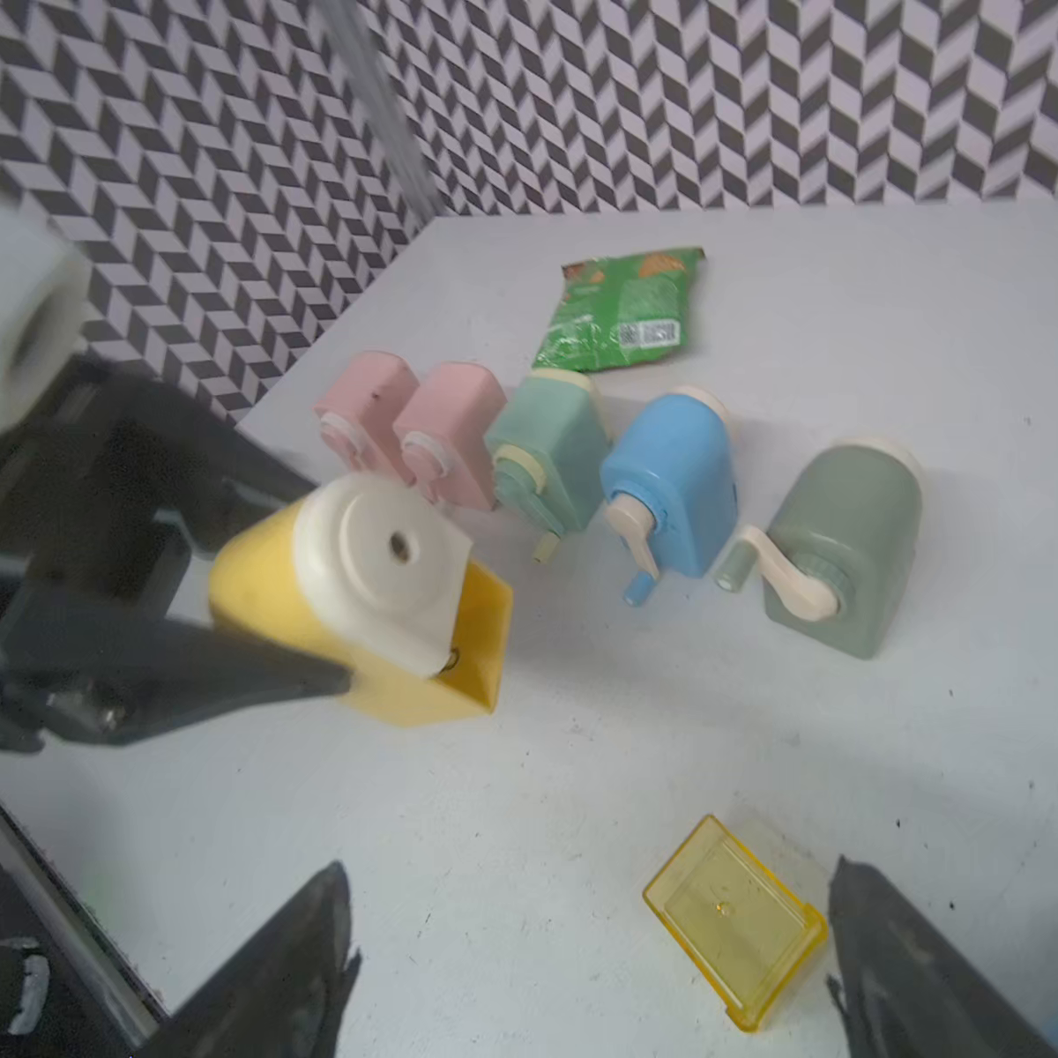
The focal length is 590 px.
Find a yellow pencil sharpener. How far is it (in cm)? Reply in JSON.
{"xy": [351, 578], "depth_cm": 16.1}
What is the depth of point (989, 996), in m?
0.063
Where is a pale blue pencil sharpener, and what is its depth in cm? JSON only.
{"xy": [668, 482], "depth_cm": 30.1}
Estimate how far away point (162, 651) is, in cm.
15.9
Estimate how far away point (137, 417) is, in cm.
18.4
